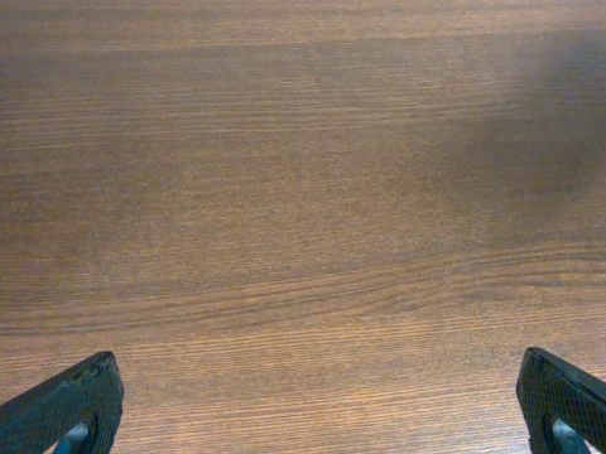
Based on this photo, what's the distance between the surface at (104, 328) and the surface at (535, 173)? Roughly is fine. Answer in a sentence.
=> A string stretched from the surface at (104, 328) to the surface at (535, 173) would measure 38 centimeters.
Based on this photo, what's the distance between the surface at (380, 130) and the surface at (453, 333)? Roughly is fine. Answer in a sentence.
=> A string stretched from the surface at (380, 130) to the surface at (453, 333) would measure 19 centimeters.
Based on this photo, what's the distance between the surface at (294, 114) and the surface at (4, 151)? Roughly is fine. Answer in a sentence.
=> A string stretched from the surface at (294, 114) to the surface at (4, 151) would measure 26 centimeters.
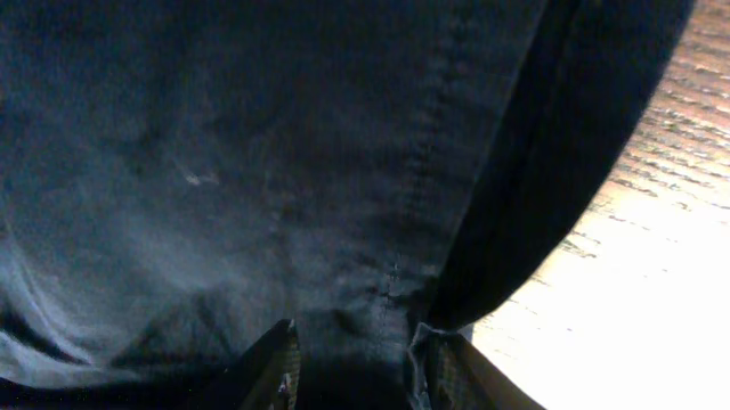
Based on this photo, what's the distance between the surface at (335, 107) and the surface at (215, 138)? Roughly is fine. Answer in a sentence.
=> A string stretched from the surface at (335, 107) to the surface at (215, 138) would measure 4 centimeters.
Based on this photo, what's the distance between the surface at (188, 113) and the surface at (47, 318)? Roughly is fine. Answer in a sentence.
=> A string stretched from the surface at (188, 113) to the surface at (47, 318) would measure 13 centimeters.
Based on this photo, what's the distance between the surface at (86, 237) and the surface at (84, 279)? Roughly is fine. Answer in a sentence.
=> A string stretched from the surface at (86, 237) to the surface at (84, 279) would measure 2 centimeters.
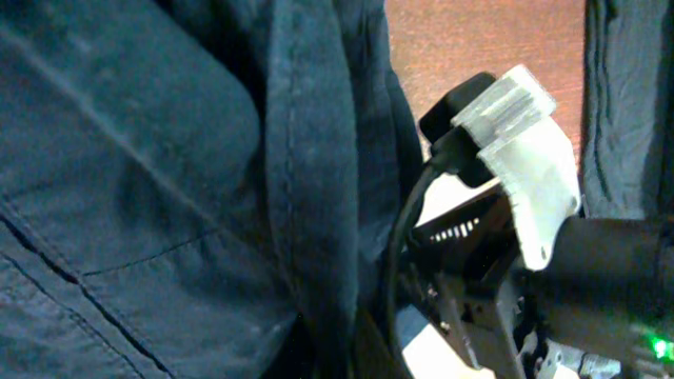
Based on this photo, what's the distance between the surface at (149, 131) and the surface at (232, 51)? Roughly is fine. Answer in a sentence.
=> A string stretched from the surface at (149, 131) to the surface at (232, 51) would measure 6 centimeters.
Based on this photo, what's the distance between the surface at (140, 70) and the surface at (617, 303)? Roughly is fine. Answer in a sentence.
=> A string stretched from the surface at (140, 70) to the surface at (617, 303) would measure 22 centimeters.
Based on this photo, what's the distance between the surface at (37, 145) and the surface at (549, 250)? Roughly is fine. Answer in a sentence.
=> A string stretched from the surface at (37, 145) to the surface at (549, 250) would measure 23 centimeters.
